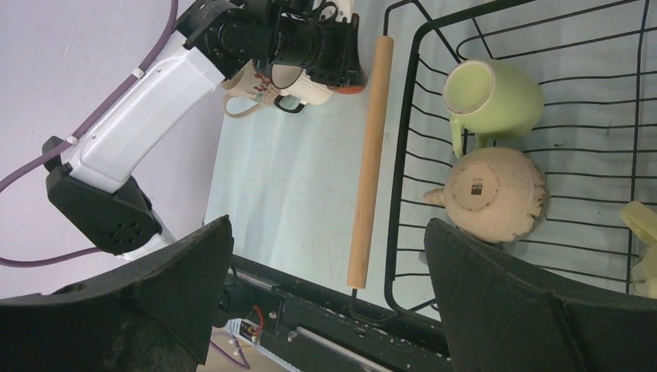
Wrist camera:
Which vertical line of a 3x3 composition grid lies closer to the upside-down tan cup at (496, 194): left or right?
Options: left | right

right

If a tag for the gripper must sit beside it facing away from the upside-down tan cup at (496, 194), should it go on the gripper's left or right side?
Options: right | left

left

